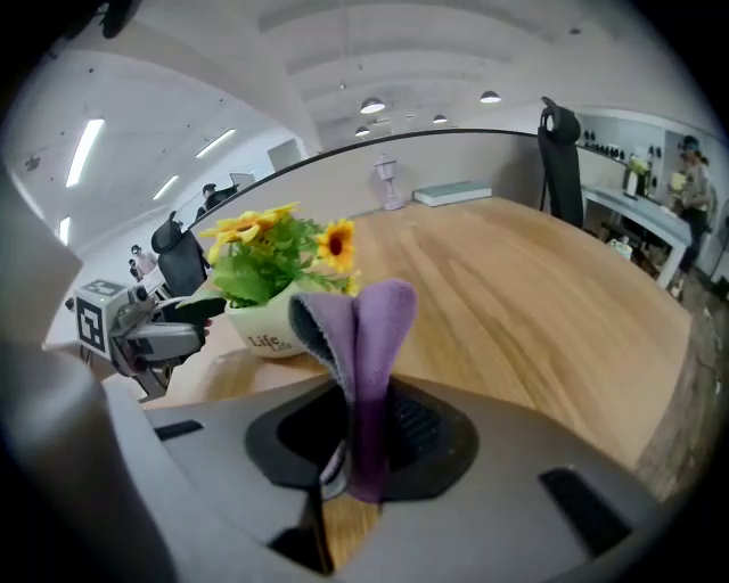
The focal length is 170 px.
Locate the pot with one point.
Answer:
(268, 331)

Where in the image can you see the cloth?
[365,336]

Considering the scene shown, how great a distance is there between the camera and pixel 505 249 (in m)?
0.242

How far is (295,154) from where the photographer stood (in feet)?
11.958

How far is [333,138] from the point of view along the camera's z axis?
179.40 inches

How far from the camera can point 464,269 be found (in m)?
0.233

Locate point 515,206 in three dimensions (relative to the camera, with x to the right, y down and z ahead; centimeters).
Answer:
(44.7, -23.8, 38.1)

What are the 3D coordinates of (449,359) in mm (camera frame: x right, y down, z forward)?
(79, 67, 142)

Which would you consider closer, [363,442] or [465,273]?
[363,442]

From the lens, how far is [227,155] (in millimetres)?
3134

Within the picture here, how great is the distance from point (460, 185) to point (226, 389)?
851 mm

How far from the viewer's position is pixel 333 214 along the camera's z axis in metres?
0.634

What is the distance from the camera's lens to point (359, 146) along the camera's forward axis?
501 millimetres

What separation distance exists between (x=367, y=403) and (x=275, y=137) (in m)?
5.463

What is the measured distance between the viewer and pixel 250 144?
3155 mm

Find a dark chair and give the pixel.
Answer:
[560,154]

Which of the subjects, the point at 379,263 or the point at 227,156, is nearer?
the point at 379,263

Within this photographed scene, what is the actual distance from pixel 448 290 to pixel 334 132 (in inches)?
263.57

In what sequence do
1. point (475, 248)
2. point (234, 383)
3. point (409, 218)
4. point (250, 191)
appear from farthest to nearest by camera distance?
1. point (250, 191)
2. point (409, 218)
3. point (475, 248)
4. point (234, 383)

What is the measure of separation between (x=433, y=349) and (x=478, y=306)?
0.255 ft
